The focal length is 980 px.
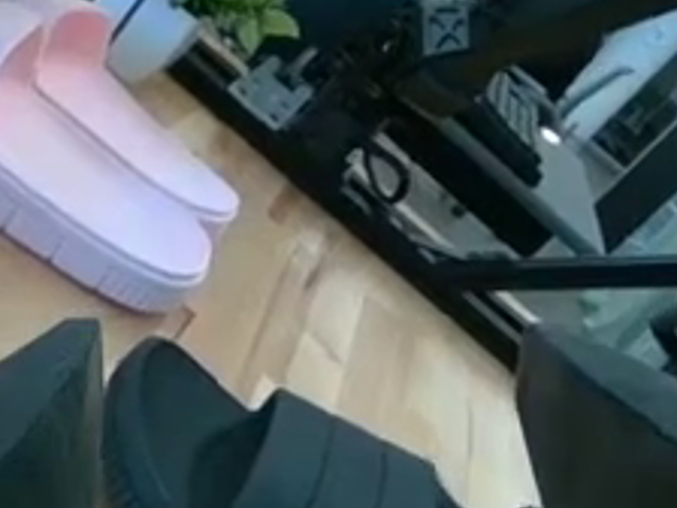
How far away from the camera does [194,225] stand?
49.1 cm

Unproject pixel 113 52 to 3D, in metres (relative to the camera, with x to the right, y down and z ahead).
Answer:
(-0.150, -0.133, 0.631)

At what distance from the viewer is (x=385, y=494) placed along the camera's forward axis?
0.35m

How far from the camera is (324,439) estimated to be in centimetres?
36.7

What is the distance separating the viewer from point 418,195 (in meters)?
0.90

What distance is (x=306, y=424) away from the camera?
37.0 centimetres

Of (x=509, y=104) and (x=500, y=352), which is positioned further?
(x=509, y=104)

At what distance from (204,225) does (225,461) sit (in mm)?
165

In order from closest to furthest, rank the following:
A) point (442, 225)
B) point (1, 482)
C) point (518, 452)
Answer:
point (1, 482), point (518, 452), point (442, 225)

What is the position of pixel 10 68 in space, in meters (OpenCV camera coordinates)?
(-0.159, -0.090, 0.456)

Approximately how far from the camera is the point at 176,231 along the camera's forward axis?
474 mm

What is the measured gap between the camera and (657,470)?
8.3cm

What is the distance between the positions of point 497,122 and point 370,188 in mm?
307

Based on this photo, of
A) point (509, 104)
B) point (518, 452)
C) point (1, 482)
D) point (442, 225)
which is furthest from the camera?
point (509, 104)

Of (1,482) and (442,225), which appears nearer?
(1,482)

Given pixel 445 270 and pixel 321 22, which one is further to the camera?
pixel 321 22

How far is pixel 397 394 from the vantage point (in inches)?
23.17

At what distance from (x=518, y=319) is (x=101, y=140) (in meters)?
0.41

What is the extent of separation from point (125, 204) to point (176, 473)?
0.16 m

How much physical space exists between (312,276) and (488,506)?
17.3cm

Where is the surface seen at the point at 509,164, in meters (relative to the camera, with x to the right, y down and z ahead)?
(0.172, -0.093, 1.032)

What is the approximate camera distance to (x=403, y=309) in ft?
2.32

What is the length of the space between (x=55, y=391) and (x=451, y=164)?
941mm
